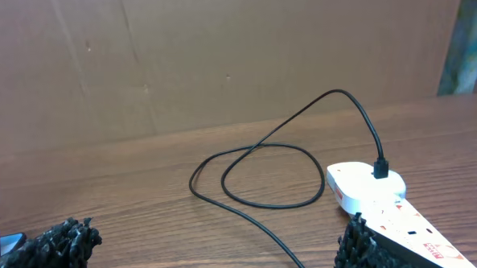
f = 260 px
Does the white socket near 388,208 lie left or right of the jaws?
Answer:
Easy: right.
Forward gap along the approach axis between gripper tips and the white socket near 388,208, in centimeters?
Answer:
Approx. 15.2 cm.
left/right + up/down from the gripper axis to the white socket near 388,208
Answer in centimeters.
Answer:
The gripper should go 18.3 cm right and 11.3 cm down.
